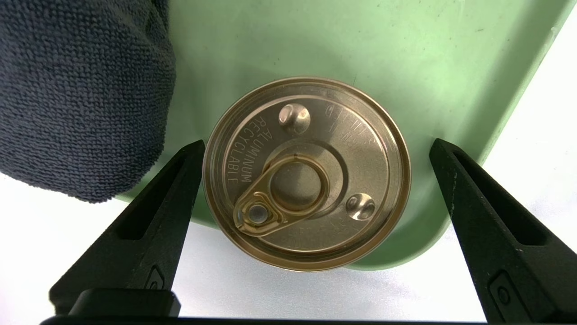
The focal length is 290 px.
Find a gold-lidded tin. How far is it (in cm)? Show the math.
Location: (307, 166)
Opposite edges: (203, 174), (410, 174)
Apparent size = 410 - 203 = 207 px
Physical size ≈ 7.5 cm
Depth = focal length · physical size / apparent size = 290 · 7.5 / 207 = 10.5 cm
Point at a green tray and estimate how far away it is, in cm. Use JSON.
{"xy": [441, 57], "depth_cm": 11.8}
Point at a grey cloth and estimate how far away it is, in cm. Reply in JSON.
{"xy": [87, 55], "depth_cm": 7.7}
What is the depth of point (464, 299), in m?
0.153
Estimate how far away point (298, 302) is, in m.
0.159
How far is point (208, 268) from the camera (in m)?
0.157
